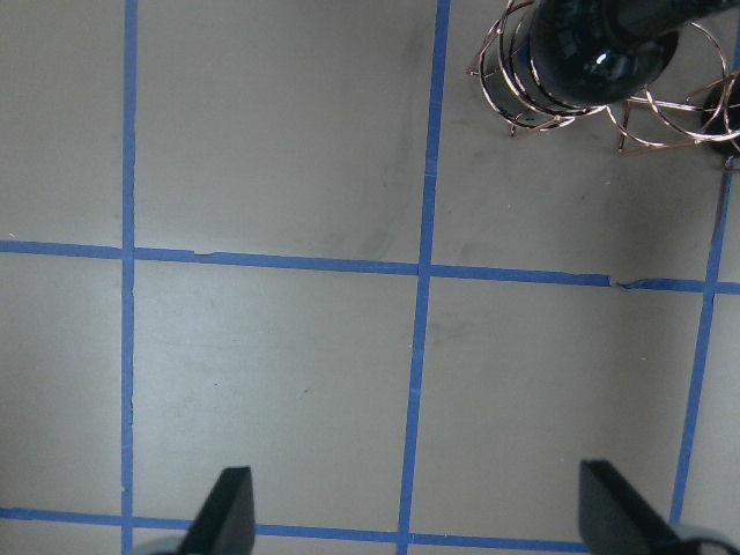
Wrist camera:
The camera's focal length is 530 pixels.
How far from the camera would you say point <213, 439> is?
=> 461 millimetres
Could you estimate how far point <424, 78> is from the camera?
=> 420 millimetres
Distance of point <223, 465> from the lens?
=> 465 millimetres
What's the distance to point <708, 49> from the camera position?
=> 416 millimetres
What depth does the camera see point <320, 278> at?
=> 442 millimetres
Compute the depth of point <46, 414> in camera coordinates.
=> 459 millimetres
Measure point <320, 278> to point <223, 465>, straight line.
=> 186 millimetres
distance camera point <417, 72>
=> 419 millimetres
